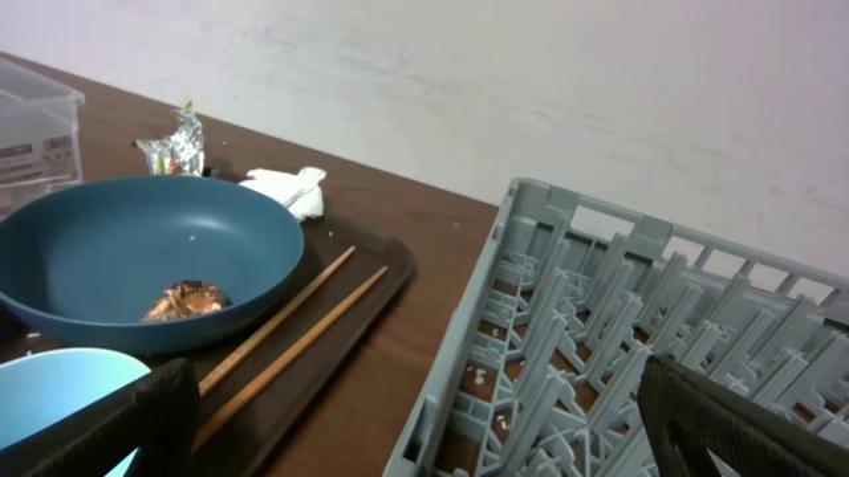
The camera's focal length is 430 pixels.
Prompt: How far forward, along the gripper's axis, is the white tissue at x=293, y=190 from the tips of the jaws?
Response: 37.2 cm

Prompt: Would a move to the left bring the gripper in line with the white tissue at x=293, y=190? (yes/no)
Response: Yes

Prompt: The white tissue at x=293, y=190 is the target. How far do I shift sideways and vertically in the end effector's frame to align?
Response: Left 14.0 cm, then down 7.7 cm

